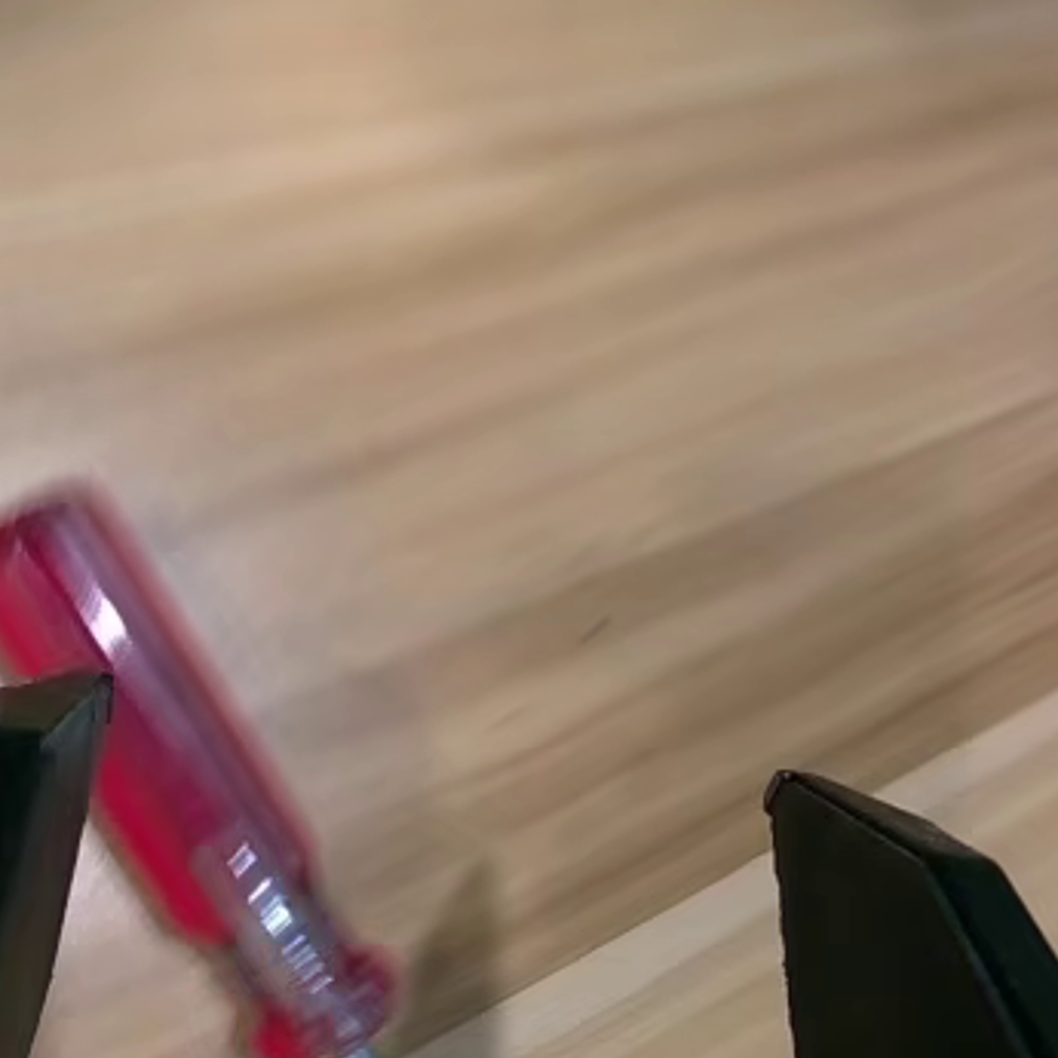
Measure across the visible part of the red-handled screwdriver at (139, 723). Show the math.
Actual size ≈ 8.6 cm
Opposite edges: (4, 517), (355, 1050)
Apparent size = √((355 − 4)² + (1050 − 517)²) = 638 px
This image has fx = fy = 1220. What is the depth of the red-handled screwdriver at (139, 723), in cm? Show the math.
Distance from the camera = focal length × actual size ÷ apparent size = 1220 × 8.6 ÷ 638 = 16.4 cm
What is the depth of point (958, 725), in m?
0.218
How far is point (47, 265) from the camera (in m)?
0.186
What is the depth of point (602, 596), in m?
0.202
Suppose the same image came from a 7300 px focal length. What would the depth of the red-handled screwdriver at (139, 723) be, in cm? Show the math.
Distance from the camera = focal length × actual size ÷ apparent size = 7300 × 8.6 ÷ 638 = 98.4 cm
